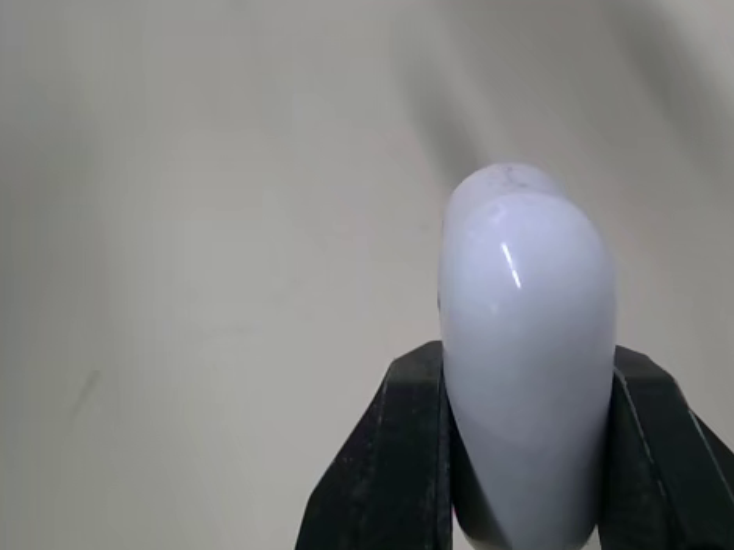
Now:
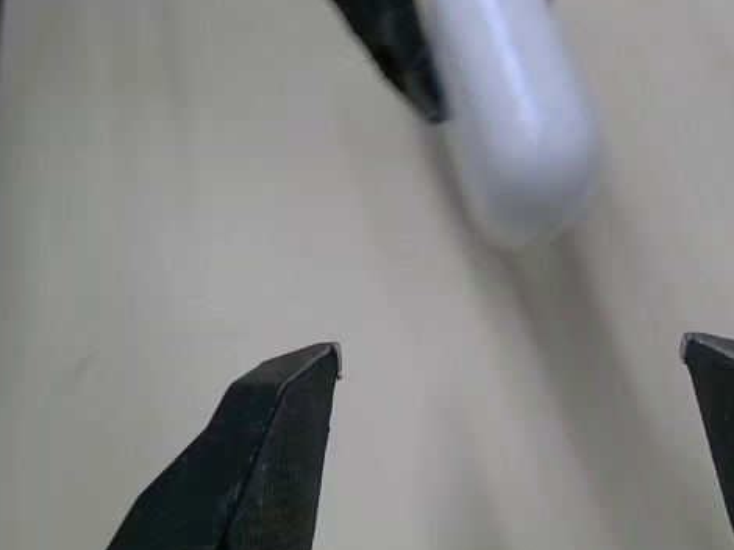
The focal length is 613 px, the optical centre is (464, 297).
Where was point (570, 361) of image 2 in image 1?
hidden
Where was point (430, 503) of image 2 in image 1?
hidden
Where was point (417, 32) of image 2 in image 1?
moved
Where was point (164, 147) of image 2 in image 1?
[142, 151]
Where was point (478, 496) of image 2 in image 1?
hidden
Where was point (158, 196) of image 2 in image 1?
[140, 203]
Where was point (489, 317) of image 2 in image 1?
hidden
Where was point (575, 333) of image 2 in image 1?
hidden
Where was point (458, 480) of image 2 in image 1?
hidden
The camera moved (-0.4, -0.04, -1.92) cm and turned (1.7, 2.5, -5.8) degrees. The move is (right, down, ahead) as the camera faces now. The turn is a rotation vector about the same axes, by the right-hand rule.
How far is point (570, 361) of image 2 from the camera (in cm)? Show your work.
Match in image 1: hidden, so can't triangulate
Depth ~ 20.0 cm
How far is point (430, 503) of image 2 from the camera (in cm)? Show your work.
Match in image 1: hidden, so can't triangulate
Depth ~ 17.9 cm
